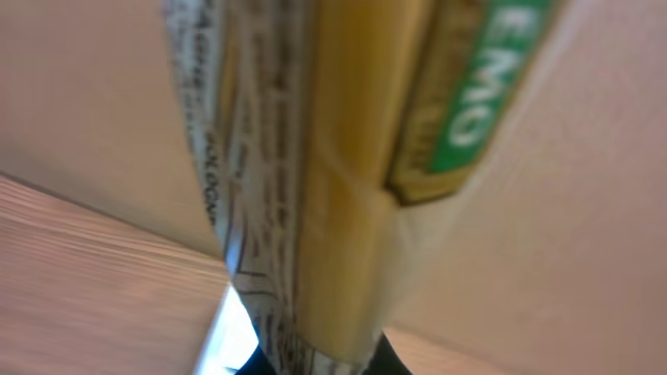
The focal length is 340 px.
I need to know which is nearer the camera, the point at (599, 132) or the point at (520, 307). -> the point at (599, 132)
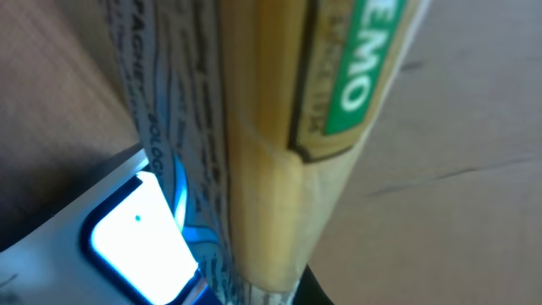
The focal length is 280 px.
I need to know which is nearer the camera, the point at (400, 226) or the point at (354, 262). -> the point at (400, 226)
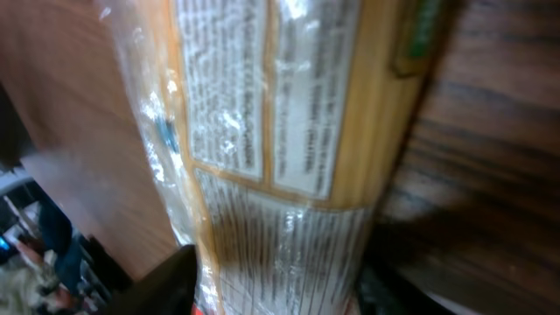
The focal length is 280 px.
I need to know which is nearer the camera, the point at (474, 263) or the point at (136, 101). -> the point at (474, 263)
